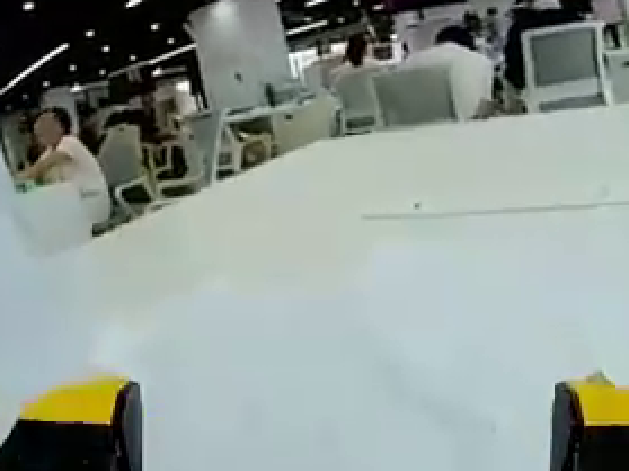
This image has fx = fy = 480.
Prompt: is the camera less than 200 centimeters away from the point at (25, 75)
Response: no

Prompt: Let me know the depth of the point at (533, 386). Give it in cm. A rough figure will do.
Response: about 20 centimeters

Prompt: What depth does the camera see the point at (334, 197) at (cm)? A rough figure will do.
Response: about 63 centimeters

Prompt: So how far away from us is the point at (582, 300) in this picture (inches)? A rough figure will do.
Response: about 10 inches

